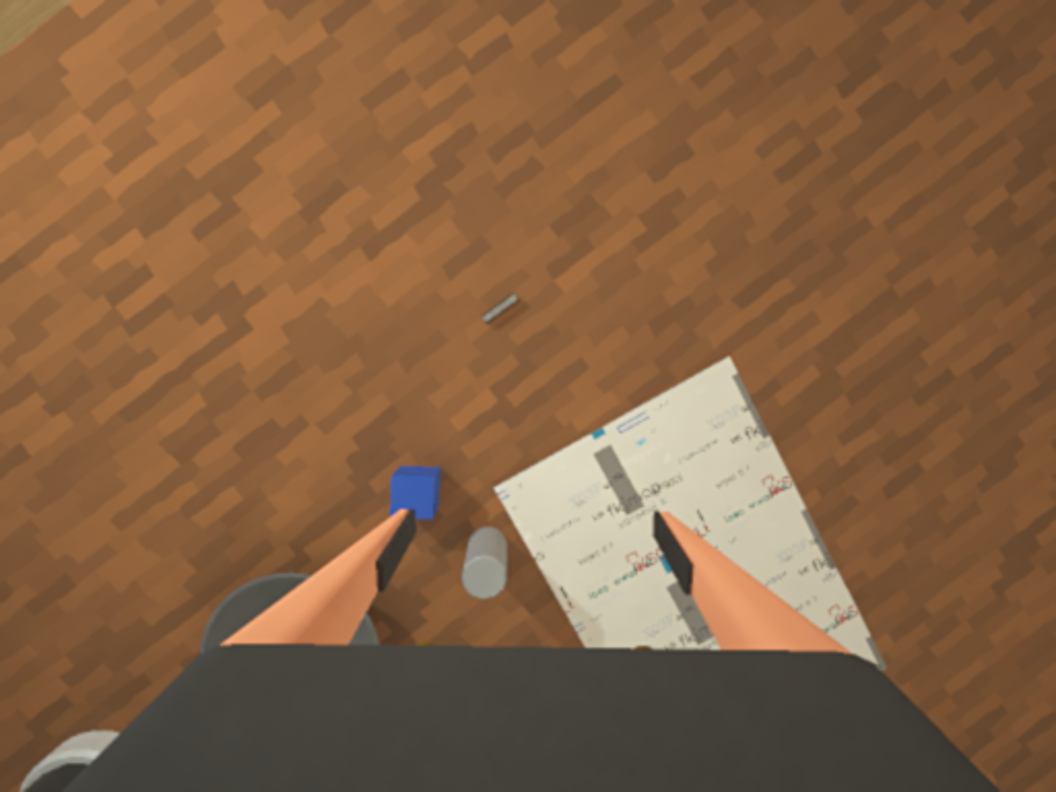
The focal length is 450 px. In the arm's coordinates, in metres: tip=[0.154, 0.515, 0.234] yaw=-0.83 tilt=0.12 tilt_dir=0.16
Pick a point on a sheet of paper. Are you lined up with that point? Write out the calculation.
Sheet of paper: at (706, 485)
Going straight down, the gripper lands at: (517, 431)
Error right in the image ≈ 0.151 m
Error up in the image ≈ -0.044 m
Image right, in the arm's axes = (cos(yaw), sin(yaw)) = (cos(-0.83), sin(-0.83)) = (0.675, -0.738)
Image up, in the arm's axes = (-sin(yaw), cos(yaw)) = (0.738, 0.675)
Move = error right × image right + error up × image up = 0.151 × (0.675, -0.738) + (-0.044) × (0.738, 0.675) = (0.069, -0.141) m
Target = tip + move = (0.154, 0.515) + (0.069, -0.141) = (0.223, 0.374) m
Length of the move = √(0.069² + (-0.141)²) = 0.157 m
Lined up (within 0.02 m)? 0.157 ≥ 0.02, so no
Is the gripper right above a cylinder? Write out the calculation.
Cylinder: at (485, 564)
Going straight down, the gripper lands at: (517, 431)
Error right in the image ≈ -0.023 m
Error up in the image ≈ -0.080 m
Image right, in the arm's axes = (cos(yaw), sin(yaw)) = (cos(-0.83), sin(-0.83)) = (0.675, -0.738)
Image up, in the arm's axes = (-sin(yaw), cos(yaw)) = (0.738, 0.675)
Move = error right × image right + error up × image up = -0.023 × (0.675, -0.738) + (-0.080) × (0.738, 0.675) = (-0.075, -0.037) m
Target = tip + move = (0.154, 0.515) + (-0.075, -0.037) = (0.079, 0.478) m
Length of the move = √((-0.075)² + (-0.037)²) = 0.084 m
Lined up (within 0.02 m)? 0.084 ≥ 0.02, so no
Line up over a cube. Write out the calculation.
Cube: at (415, 489)
Going straight down, the gripper lands at: (517, 431)
Error right in the image ≈ -0.073 m
Error up in the image ≈ -0.037 m
Image right, in the arm's axes = (cos(yaw), sin(yaw)) = (cos(-0.83), sin(-0.83)) = (0.675, -0.738)
Image up, in the arm's axes = (-sin(yaw), cos(yaw)) = (0.738, 0.675)
Move = error right × image right + error up × image up = -0.073 × (0.675, -0.738) + (-0.037) × (0.738, 0.675) = (-0.077, 0.029) m
Target = tip + move = (0.154, 0.515) + (-0.077, 0.029) = (0.077, 0.544) m
Length of the move = √((-0.077)² + 0.029²) = 0.082 m
Lined up before the move (within 0.02 m)? 0.082 ≥ 0.02, so no
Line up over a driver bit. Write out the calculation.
Driver bit: at (500, 308)
Going straight down, the gripper lands at: (517, 431)
Error right in the image ≈ -0.013 m
Error up in the image ≈ 0.093 m
Image right, in the arm's axes = (cos(yaw), sin(yaw)) = (cos(-0.83), sin(-0.83)) = (0.675, -0.738)
Image up, in the arm's axes = (-sin(yaw), cos(yaw)) = (0.738, 0.675)
Move = error right × image right + error up × image up = -0.013 × (0.675, -0.738) + 0.093 × (0.738, 0.675) = (0.060, 0.072) m
Target = tip + move = (0.154, 0.515) + (0.060, 0.072) = (0.214, 0.587) m
Length of the move = √(0.060² + 0.072²) = 0.094 m
Lined up before the move (within 0.02 m)? 0.094 ≥ 0.02, so no
